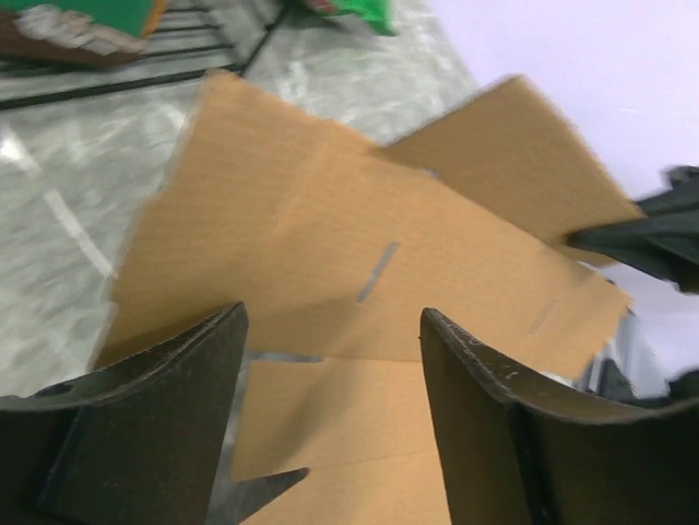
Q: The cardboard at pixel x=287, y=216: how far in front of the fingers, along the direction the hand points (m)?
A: About 0.021 meters.
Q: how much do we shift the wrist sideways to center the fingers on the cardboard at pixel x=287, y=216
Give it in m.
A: Estimate: 0.014 meters left.
